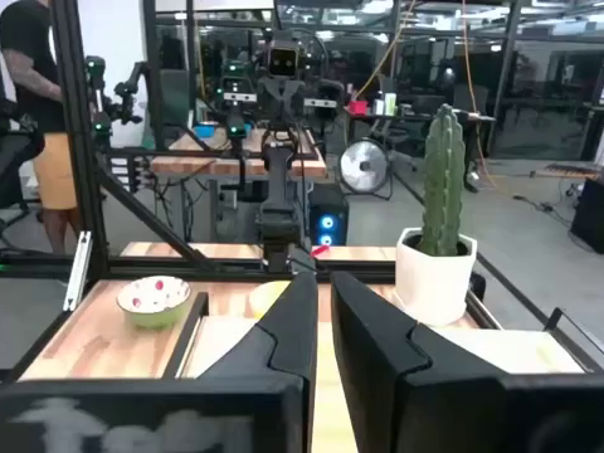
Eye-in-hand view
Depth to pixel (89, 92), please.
Estimated at 0.72 metres.
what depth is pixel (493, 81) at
Roughly 4.71 metres from the viewpoint.
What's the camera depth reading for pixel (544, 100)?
Estimated at 4.80 metres.
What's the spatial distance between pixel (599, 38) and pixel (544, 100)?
I'd say 0.82 metres.
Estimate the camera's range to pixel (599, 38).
It's about 4.59 metres away.
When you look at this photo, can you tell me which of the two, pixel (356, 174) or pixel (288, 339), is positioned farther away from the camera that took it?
Pixel (356, 174) is the more distant one.
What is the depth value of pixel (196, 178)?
Pixel (196, 178) sits about 2.03 metres away.
